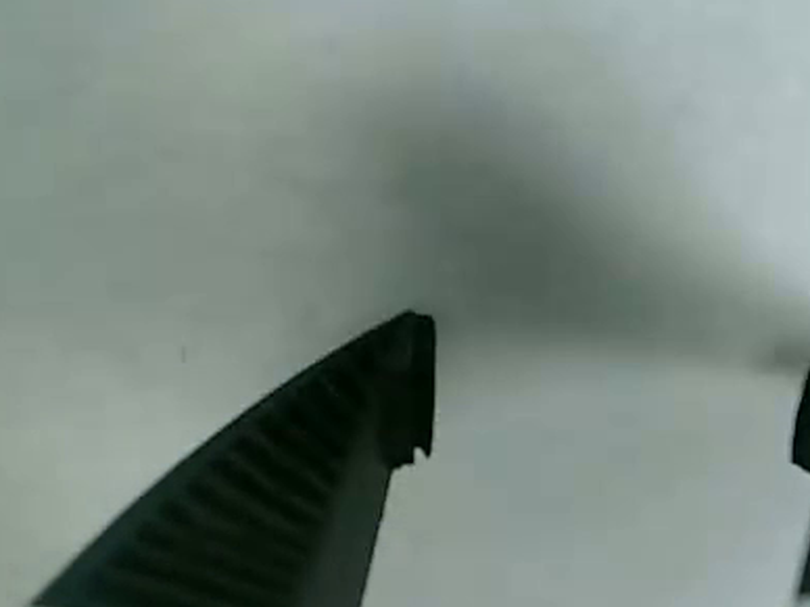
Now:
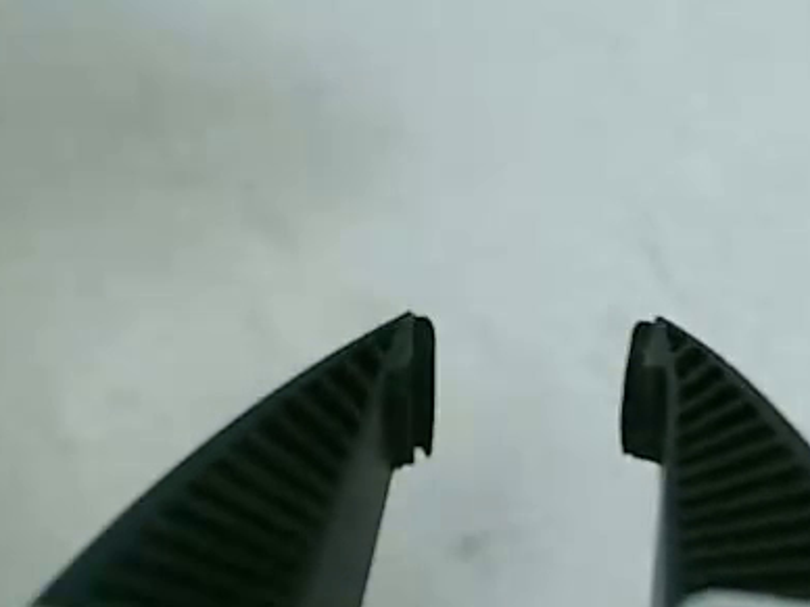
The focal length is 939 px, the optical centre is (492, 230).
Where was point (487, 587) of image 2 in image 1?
hidden
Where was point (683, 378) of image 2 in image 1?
on the gripper
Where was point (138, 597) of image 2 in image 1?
on the gripper
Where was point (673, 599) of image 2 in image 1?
on the gripper
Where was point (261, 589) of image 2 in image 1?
on the gripper
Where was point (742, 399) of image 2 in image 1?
on the gripper
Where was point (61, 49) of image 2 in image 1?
out of view
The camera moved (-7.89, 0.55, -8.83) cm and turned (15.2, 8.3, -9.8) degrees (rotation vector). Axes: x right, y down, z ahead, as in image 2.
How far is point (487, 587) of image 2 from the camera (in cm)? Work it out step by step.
In image 1: hidden, so can't triangulate
Estimated depth ≈ 23.2 cm
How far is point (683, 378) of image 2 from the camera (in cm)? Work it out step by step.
In image 1: it moves with the camera, so can't triangulate
Estimated depth ≈ 11.5 cm
